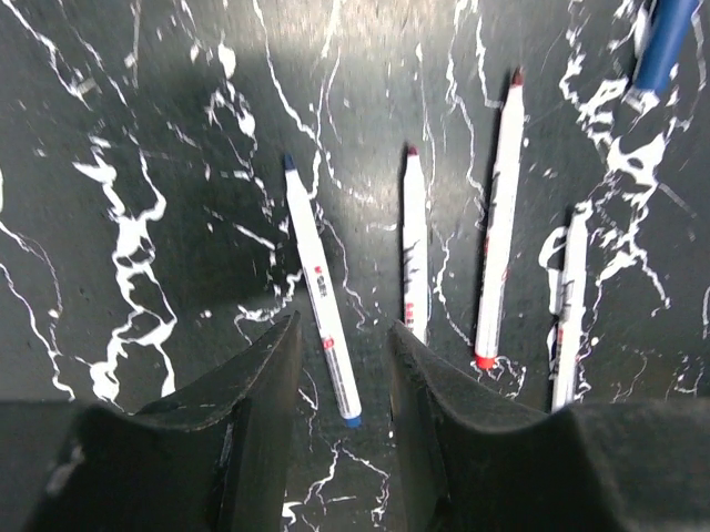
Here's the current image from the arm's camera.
Which has the larger depth value, point (668, 469) or point (422, 218)?
Answer: point (422, 218)
I'd like the distance from the camera to point (463, 282). (Unit: centimetres)
Answer: 20.3 cm
Is point (145, 157) at less than 20 cm from the camera? Yes or no?
Answer: yes
What's the distance from my viewpoint to point (194, 266) in centimetres?
Answer: 17.9 cm
Work out how far point (422, 218) is from point (362, 265). (Unit: centimetres)
Answer: 3.3 cm
Point (362, 265) — depth in centimetres?
Answer: 19.1 cm
What's the depth of point (300, 245) in this frame in centimetres?
Answer: 17.8 cm
How far apart are point (668, 469) and point (300, 245) in real space, point to point in centimetres?
Answer: 15.5 cm
